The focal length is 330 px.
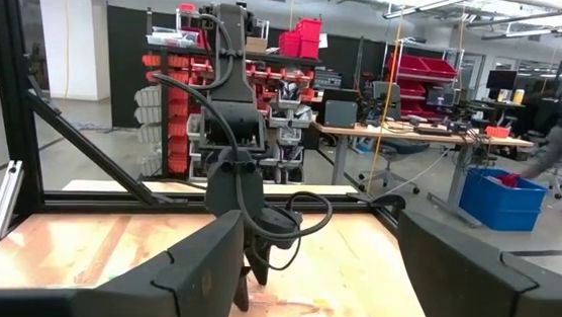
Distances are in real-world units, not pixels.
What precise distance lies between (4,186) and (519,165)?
4148mm

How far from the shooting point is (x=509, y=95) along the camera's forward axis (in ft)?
15.131

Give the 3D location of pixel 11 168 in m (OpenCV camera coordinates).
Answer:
(-0.487, 0.018, 0.595)

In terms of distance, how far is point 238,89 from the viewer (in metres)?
0.425

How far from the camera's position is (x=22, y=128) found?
59.0 centimetres

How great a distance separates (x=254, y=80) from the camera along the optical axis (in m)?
2.268

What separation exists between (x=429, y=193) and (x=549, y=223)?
3.485 feet

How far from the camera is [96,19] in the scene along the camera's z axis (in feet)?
15.050

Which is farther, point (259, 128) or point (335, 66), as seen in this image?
point (335, 66)

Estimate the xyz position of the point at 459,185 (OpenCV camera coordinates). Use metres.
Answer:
(1.644, 0.252, 2.946)

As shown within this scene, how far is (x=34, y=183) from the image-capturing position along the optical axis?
0.623 metres

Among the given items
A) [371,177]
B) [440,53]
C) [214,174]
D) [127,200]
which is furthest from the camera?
[440,53]

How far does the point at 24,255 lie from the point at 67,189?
0.229 m

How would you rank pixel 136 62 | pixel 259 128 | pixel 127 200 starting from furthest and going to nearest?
pixel 136 62 > pixel 127 200 > pixel 259 128

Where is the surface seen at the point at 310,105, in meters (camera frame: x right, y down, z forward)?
(0.224, -0.390, 2.440)

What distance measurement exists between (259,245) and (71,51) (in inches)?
209.82

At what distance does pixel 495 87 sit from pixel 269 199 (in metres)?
5.354

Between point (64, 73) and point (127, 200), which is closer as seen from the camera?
point (127, 200)

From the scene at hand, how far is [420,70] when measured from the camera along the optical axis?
4898 mm

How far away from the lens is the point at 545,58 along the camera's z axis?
5.150 meters

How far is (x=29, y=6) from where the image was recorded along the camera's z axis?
4.459 meters

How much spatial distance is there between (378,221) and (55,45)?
17.623ft

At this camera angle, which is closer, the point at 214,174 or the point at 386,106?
the point at 214,174
